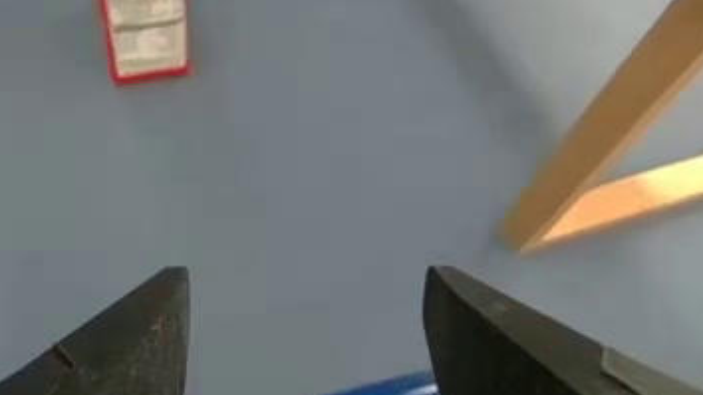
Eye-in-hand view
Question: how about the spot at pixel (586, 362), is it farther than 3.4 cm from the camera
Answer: yes

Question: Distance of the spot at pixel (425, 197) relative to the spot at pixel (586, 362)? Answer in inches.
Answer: It comes to 10.4 in.

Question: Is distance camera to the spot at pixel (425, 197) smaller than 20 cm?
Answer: no

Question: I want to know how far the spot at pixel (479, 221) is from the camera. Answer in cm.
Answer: 33.6 cm, roughly.

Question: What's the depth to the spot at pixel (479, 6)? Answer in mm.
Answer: About 425 mm.

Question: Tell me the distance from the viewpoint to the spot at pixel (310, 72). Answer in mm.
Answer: Approximately 368 mm.

